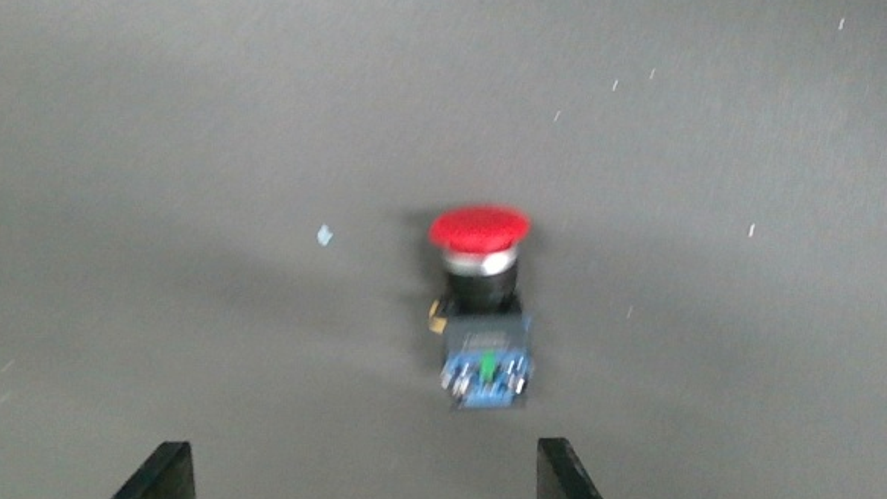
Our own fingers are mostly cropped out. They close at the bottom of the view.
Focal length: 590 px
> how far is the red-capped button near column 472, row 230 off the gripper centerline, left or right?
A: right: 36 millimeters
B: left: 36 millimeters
A
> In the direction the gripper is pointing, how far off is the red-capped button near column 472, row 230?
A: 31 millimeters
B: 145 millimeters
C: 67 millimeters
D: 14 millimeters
C
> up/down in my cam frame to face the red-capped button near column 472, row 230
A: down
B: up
B
